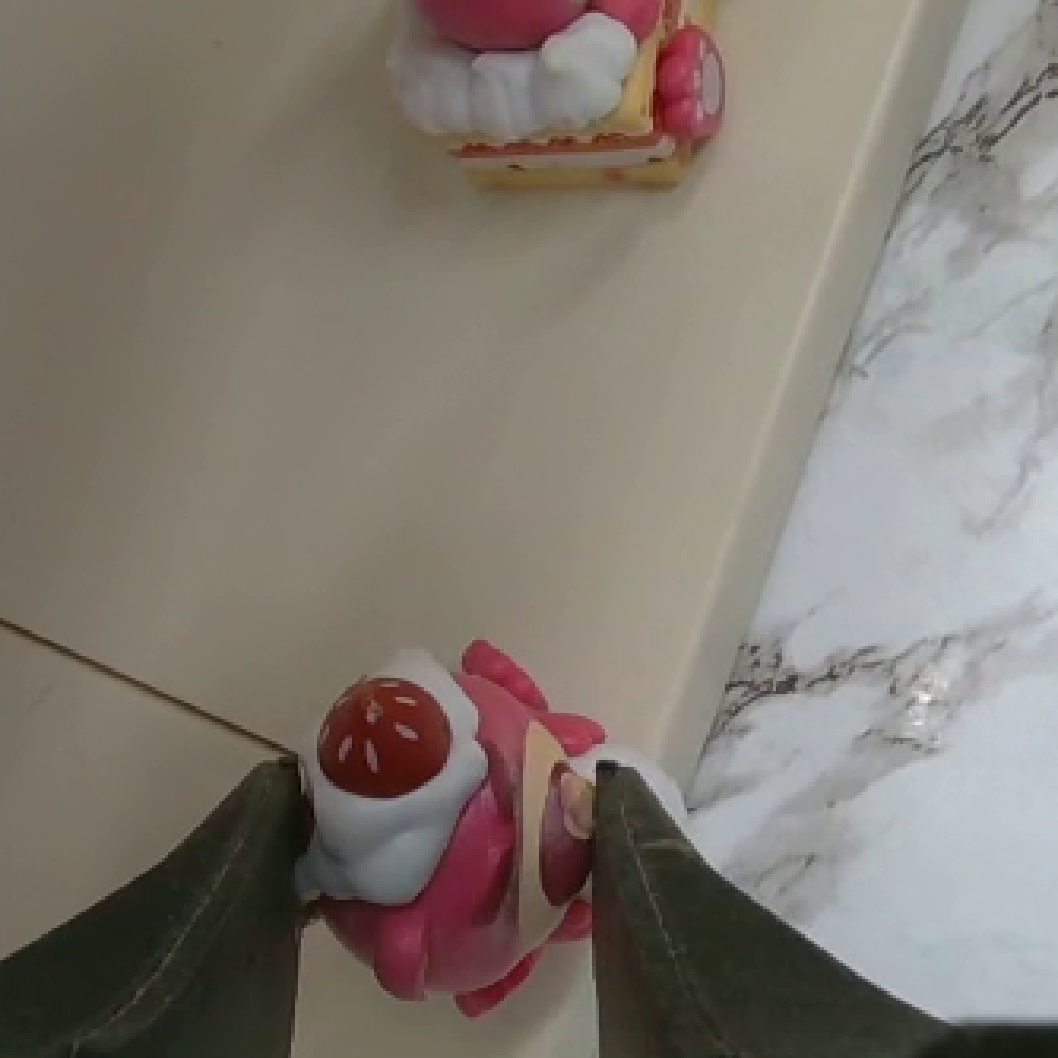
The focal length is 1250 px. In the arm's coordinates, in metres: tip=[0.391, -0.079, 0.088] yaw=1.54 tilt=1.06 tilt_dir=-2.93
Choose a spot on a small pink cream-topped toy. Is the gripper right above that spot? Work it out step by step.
Small pink cream-topped toy: pixel (451, 783)
Spot straight below the gripper: (452, 795)
Error right in the image ≈ 0.009 m
Error up in the image ≈ 0.001 m
Image right, in the arm's axes = (cos(yaw), sin(yaw)) = (cos(1.54), sin(1.54)) = (0.031, 1.000)
Image up, in the arm's axes = (-sin(yaw), cos(yaw)) = (-1.000, 0.031)
Move = error right · image right + error up · image up = 0.009 · (0.031, 1.000) + 0.001 · (-1.000, 0.031) = (-0.001, 0.009) m
Goal = tip + move = (0.391, -0.079) + (-0.001, 0.009) = (0.390, -0.070) m
Distance to move = √((-0.001)² + 0.009²) = 0.009 m
Lined up (within 0.02 m)? 0.009 < 0.02, so yes
